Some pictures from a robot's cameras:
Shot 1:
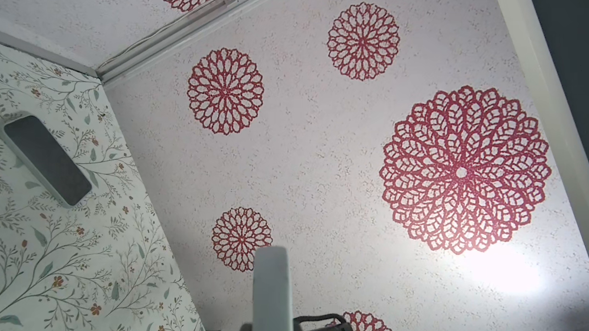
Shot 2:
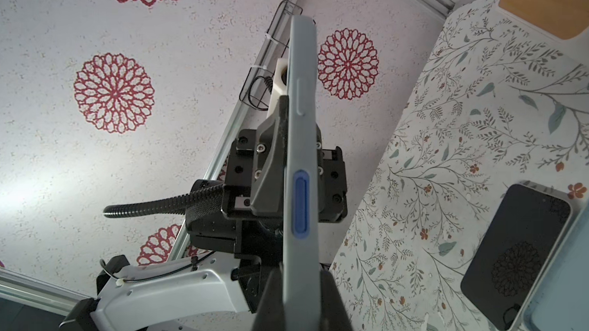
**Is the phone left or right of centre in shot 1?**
left

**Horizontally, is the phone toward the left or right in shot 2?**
right

